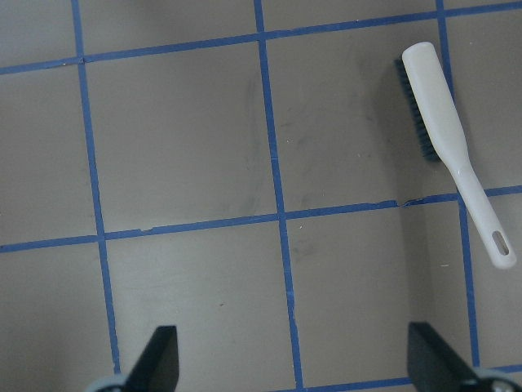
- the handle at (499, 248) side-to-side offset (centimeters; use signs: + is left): -24.5
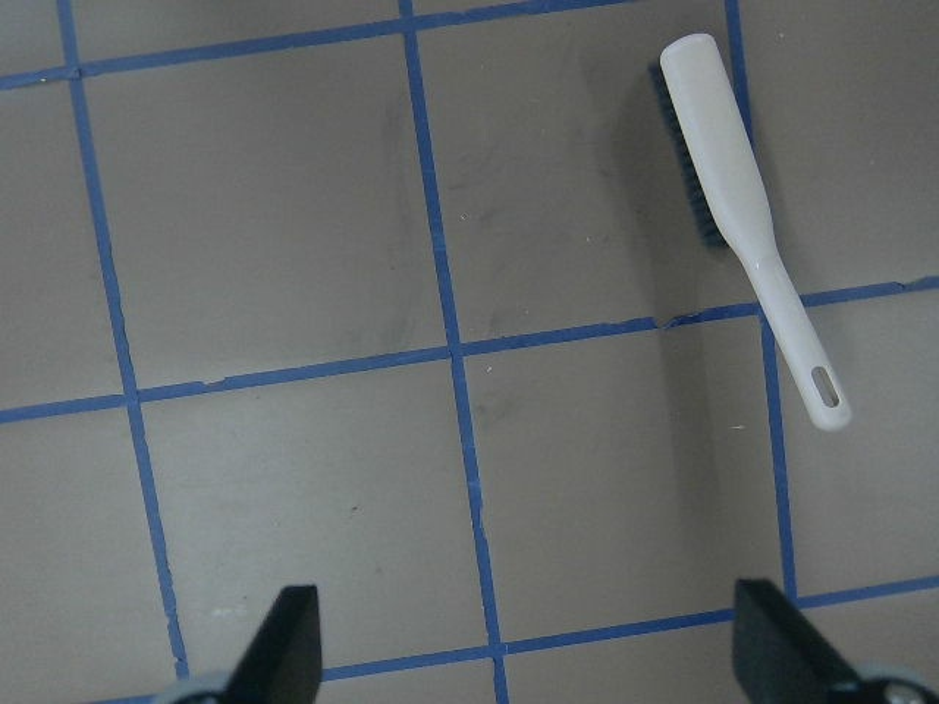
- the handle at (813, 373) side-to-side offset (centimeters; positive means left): -20.5
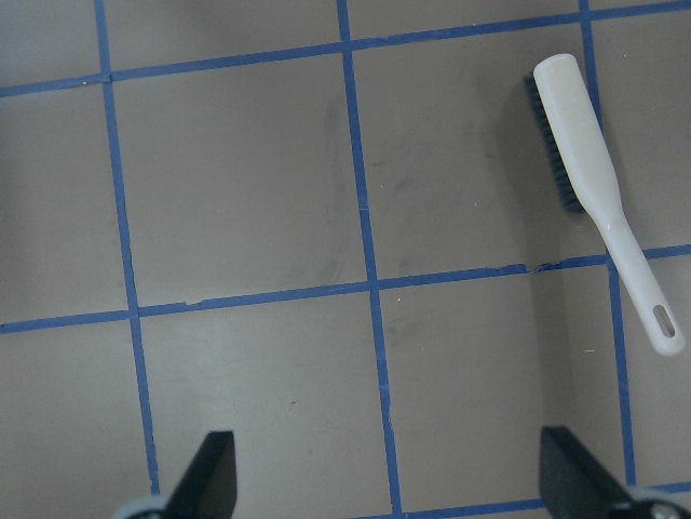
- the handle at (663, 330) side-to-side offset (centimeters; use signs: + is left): -24.6
